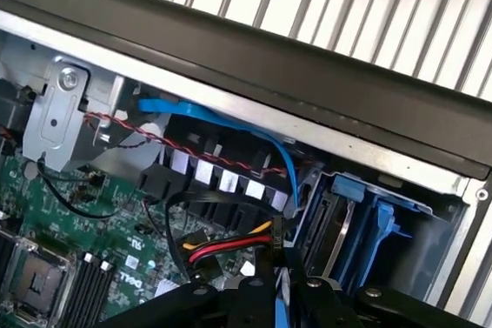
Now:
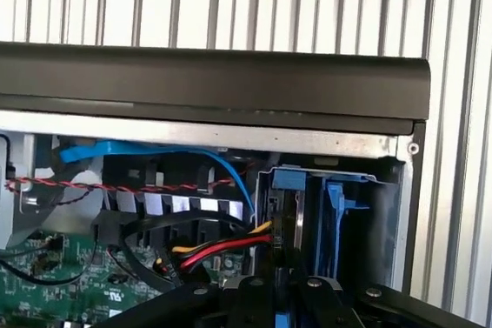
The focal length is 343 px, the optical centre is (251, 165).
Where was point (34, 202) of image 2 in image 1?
[106, 139]
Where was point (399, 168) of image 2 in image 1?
[457, 208]
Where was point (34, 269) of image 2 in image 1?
[73, 197]
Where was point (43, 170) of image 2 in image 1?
[121, 112]
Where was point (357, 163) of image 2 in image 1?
[419, 192]
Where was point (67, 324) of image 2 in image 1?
[88, 255]
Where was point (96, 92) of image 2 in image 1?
[194, 55]
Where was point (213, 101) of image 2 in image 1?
[301, 94]
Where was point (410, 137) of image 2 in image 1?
[482, 183]
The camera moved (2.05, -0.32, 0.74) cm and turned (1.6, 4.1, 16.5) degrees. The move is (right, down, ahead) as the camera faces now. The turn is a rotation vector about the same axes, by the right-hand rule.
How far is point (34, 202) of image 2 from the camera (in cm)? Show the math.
Same point in image 1: (106, 139)
Lens distortion: small
Without the rotation = (106, 139) rotated by (-1.6, -4.1, -16.5) degrees = (76, 195)
Parallax in x = 76 − 34 = 42 px
Pixels from centre = 76 − 251 = -175 px
Depth = (focal length × move right − pixels from centre × move ahead) ÷ parallax = (343 × 2.05 − (-175) × 0.74) ÷ 42 = (703.15 − (-129.5)) ÷ 42 = 832.65 ÷ 42 = 19.8 cm
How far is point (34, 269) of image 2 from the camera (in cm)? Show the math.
Same point in image 1: (73, 197)
Lens distortion: small
Without the rotation = (73, 197) rotated by (-1.6, -4.1, -16.5) degrees = (59, 263)
Parallax in x = 59 − 34 = 25 px
Pixels from centre = 59 − 251 = -192 px
Depth = (focal length × move right − pixels from centre × move ahead) ÷ parallax = (343 × 2.05 − (-192) × 0.74) ÷ 25 = (703.15 − (-142.08)) ÷ 25 = 845.23 ÷ 25 = 33.8 cm
